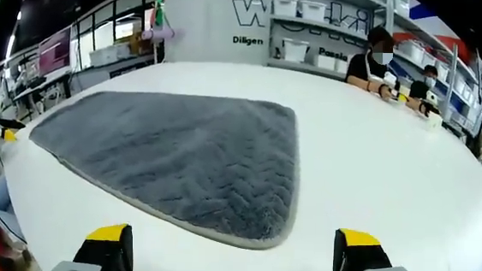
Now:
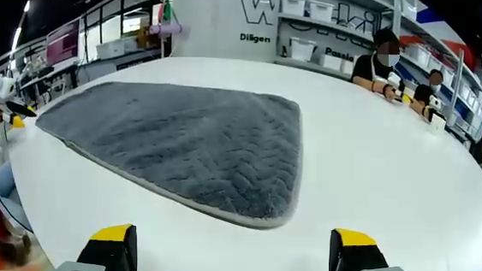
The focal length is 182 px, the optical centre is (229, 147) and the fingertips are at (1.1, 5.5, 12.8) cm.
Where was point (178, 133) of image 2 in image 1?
[171, 148]
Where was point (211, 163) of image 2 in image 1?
[205, 181]
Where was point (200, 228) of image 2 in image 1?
[199, 250]
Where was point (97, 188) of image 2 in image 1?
[90, 208]
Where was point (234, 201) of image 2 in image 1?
[230, 222]
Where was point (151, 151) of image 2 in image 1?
[143, 169]
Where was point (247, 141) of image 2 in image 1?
[242, 154]
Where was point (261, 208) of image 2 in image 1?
[258, 228]
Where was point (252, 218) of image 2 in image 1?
[249, 239]
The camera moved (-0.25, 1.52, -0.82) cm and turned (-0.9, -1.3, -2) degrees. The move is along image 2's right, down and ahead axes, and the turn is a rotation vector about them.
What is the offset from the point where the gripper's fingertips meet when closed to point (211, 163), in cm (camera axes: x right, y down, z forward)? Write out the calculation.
In image 1: (205, 181)
Lens distortion: small
With the camera's turn undone = (205, 181) rotated by (0.9, 1.3, 2) degrees = (208, 177)
Shift in y = 177 - 163 = 14 px
Pixels from centre = 177 - 147 = 30 px
Depth = (focal length * move down - pixels from centre * move ahead) / shift = (182 * 1.52 - 30 * (-0.82)) / 14 = (276.64 - (-24.6)) / 14 = 301.24 / 14 = 21.5 cm
Right of the camera = (x - centre x) * depth / focal length = (211 - 229) * 21.5 / 182 = -2.1 cm
Down from the camera = (y - centre y) * depth / focal length = (163 - 147) * 21.5 / 182 = 1.9 cm
From the fingertips = (right, down, depth) - fingertips = (-2.1, 1.9, 21.5) - (1.1, 5.5, 12.8) = (-3.2, -3.6, 8.7) cm
Between the fingers? no
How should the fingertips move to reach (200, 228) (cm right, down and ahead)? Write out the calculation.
In image 1: (199, 250)
Lens distortion: too large to triangulate
Depth ~ 14.5 cm
Right of the camera ~ -2.5 cm
Down from the camera ~ 7.1 cm
From the fingertips = (right, down, depth) - fingertips = (-2.5, 7.1, 14.5) - (1.1, 5.5, 12.8) = (-3.6, 1.6, 1.7) cm
Between the fingers? no
